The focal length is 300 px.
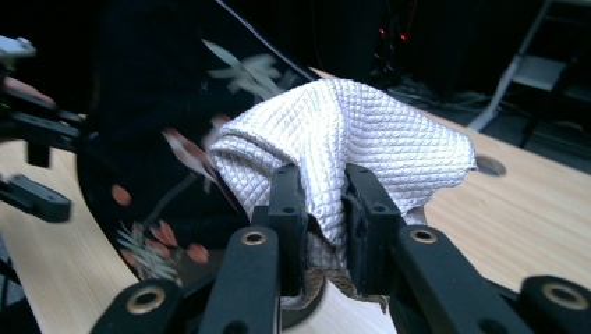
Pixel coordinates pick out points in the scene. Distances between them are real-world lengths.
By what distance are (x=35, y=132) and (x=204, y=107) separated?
15.8 cm

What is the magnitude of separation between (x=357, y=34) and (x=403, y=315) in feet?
5.665

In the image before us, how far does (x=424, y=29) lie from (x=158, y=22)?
6.436ft

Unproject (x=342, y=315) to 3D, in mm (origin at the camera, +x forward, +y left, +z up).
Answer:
(266, -42, -131)

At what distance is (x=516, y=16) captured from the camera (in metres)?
1.570

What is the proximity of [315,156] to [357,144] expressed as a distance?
0.090 ft

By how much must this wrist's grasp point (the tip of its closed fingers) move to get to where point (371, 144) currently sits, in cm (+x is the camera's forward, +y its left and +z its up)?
(0.5, -2.1, 1.5)

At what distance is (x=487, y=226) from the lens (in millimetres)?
351

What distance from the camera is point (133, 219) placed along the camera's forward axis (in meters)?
0.225

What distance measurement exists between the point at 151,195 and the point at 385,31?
1964 mm

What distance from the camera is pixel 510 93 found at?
1.829 metres

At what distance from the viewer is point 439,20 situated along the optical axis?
5.480ft

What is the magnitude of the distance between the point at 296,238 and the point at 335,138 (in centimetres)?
3.9

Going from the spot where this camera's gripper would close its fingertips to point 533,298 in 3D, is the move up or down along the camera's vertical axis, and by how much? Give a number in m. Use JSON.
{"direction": "down", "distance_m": 0.017}

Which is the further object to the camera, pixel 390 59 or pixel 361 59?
pixel 390 59

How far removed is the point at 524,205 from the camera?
381mm

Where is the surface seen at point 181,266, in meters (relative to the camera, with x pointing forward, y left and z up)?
(0.237, 0.089, -0.078)

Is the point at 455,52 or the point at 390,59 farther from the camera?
the point at 390,59

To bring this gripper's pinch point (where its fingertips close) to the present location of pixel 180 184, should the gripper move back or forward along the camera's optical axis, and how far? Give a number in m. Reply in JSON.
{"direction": "forward", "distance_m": 0.089}

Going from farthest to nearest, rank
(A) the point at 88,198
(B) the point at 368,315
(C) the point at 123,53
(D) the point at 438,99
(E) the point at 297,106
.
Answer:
(D) the point at 438,99 > (B) the point at 368,315 > (A) the point at 88,198 > (C) the point at 123,53 > (E) the point at 297,106

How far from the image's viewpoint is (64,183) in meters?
0.379

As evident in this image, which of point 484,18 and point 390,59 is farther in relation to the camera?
point 390,59

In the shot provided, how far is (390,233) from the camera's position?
0.074 metres

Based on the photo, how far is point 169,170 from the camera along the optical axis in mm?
199

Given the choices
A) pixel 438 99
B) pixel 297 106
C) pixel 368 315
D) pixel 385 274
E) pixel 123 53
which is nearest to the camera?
pixel 385 274

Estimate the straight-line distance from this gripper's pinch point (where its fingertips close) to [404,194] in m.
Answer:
0.033

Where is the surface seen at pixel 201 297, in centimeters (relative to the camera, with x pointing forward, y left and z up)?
(6.3, 2.0, -2.7)
